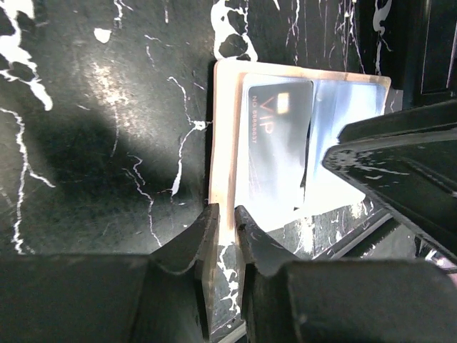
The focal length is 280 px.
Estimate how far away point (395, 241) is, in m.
0.33
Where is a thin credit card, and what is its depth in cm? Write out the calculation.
Location: (280, 108)
Endpoints: (280, 83), (280, 201)
Span in the image = 201 − 83 = 118 px
Actual span ≈ 7.3 cm
Distance from the camera = focal length × actual span / span in the image = 280 × 7.3 / 118 = 17.3 cm
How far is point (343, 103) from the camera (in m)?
0.19
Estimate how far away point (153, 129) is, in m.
0.13
